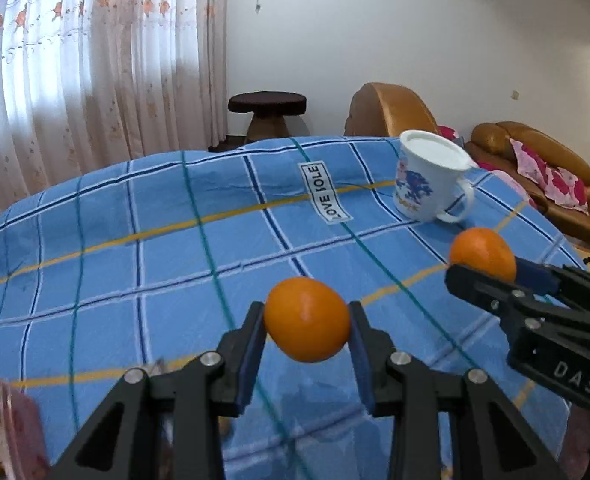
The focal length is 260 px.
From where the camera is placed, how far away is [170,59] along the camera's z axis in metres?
1.28

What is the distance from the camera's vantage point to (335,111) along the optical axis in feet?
7.15

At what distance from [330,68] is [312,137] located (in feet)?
6.91

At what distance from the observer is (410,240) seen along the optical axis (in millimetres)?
288

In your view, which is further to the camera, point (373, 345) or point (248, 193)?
point (248, 193)

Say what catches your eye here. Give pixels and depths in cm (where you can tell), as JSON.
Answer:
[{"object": "white mug", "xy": [431, 181], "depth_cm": 27.3}, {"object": "blue checked tablecloth", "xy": [142, 259], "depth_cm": 24.3}, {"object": "dark stool", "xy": [267, 115], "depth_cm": 179.2}, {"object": "brown sofa", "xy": [564, 153]}, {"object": "pink translucent container", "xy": [18, 434]}]

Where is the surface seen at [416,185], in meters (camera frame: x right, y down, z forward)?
(0.147, -0.067, 0.289)

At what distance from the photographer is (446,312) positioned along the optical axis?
0.21 m

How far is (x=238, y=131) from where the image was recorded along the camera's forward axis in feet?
7.56

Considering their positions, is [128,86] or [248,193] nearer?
[248,193]

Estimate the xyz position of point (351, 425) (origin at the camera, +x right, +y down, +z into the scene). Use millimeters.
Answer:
(36, 122, 138)

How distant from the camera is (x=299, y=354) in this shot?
0.10 m

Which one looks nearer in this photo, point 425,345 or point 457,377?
point 457,377

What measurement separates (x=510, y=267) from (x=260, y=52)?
2487 mm

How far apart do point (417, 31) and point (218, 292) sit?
2593 mm

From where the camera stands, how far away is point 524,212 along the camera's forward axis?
0.27 m

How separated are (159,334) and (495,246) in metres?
0.24

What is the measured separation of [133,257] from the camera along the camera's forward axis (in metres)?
0.24
